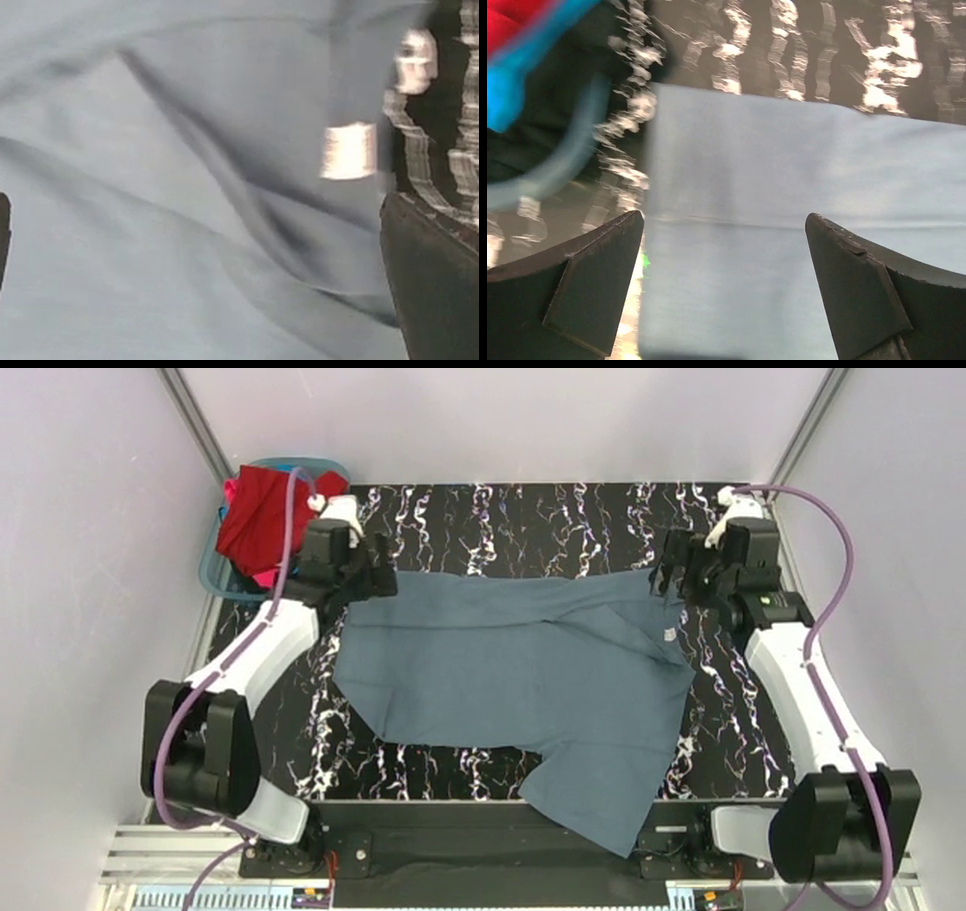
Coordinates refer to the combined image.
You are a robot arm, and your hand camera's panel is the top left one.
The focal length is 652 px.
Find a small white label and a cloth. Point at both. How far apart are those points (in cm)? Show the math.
Small white label: at (347, 149), depth ≈ 33.3 cm
Cloth: at (78, 266), depth ≈ 35.8 cm
Difference in the image plane ≈ 15.7 cm
Depth difference = 35.8 - 33.3 = 2.5 cm
Distance = sqrt(difference in the image plane^2 + depth difference^2) = sqrt(15.7^2 + 2.5^2) = 15.9 cm
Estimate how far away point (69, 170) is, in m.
0.364
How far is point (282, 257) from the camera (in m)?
0.336
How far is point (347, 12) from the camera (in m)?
0.340
